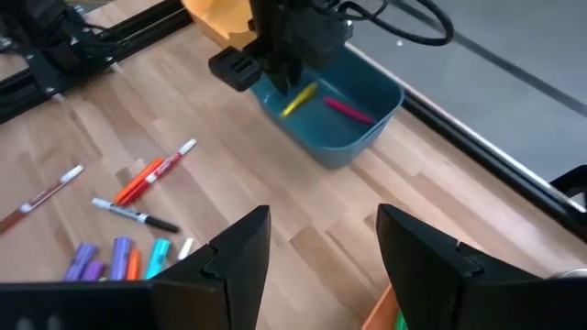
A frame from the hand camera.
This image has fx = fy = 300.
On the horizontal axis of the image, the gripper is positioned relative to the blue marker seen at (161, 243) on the right.
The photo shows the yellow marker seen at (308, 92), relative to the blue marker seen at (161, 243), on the right.
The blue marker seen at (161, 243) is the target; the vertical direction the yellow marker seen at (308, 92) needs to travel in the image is down.
